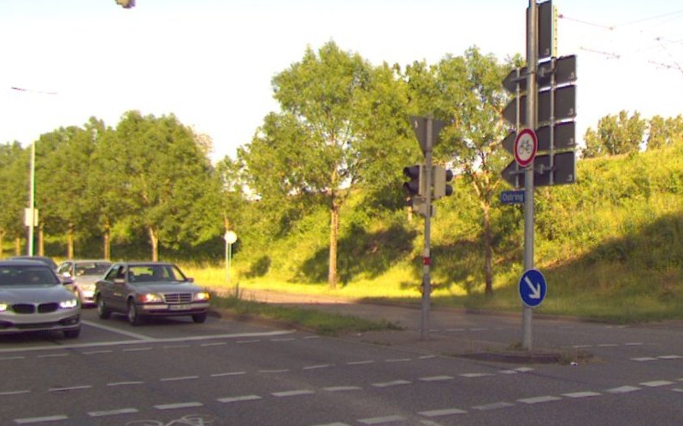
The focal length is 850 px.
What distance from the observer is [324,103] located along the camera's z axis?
36110 millimetres

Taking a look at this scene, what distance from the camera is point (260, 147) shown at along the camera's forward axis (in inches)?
1463

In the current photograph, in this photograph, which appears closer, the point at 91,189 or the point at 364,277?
the point at 364,277

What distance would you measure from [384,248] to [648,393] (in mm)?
38875

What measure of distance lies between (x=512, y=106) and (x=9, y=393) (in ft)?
28.7

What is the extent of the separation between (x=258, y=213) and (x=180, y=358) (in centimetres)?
5719

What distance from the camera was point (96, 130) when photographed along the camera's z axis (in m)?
67.5

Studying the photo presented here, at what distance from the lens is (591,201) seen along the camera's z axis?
3510 cm

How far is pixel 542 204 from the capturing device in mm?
40778

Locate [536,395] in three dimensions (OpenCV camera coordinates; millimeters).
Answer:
(2155, 1945, 9141)

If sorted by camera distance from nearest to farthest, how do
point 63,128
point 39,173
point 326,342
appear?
point 326,342, point 39,173, point 63,128

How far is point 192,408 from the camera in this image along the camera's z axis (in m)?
8.90

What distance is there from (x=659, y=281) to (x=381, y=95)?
1382 cm

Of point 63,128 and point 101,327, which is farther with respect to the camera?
point 63,128

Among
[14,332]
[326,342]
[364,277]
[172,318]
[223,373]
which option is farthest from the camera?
[364,277]

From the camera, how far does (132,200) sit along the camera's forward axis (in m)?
60.6

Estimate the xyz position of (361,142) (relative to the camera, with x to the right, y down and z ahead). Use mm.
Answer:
(838, -2730, 34569)

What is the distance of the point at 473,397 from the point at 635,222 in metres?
24.8

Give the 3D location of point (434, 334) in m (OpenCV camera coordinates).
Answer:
(1.82, 2.26, 16.25)

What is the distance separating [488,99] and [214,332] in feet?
51.4

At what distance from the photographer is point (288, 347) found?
14.5 meters

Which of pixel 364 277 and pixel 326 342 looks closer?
pixel 326 342

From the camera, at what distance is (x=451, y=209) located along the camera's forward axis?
1865 inches
